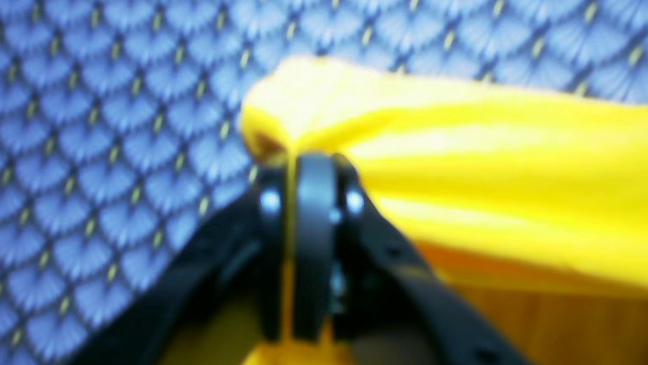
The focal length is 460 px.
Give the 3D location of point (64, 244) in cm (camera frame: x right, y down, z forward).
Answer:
(-13.1, 3.1, 22.0)

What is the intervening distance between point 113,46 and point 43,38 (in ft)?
0.156

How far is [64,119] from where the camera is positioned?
241 mm

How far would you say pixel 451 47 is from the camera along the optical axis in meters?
0.221

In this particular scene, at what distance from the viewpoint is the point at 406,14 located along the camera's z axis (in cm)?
23.0

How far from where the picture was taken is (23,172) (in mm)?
235

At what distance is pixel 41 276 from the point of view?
21.6 centimetres

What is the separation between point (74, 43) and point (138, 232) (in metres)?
0.121

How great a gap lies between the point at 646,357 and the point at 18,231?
28.3 centimetres

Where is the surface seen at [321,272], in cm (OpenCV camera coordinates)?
(-0.1, 2.0, 9.8)

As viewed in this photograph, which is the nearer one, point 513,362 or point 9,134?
point 513,362

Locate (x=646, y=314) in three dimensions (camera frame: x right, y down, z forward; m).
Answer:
(0.116, 0.048, 0.166)

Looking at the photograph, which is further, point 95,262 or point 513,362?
point 95,262

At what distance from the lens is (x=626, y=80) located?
205mm

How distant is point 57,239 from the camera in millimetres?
221

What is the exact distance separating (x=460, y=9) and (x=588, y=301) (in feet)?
0.466

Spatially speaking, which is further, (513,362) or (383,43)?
(383,43)

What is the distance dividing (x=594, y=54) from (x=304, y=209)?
17.7 centimetres

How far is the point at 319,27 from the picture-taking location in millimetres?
235

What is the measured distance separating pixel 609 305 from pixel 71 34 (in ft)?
0.961

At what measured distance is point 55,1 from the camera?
26.5 centimetres
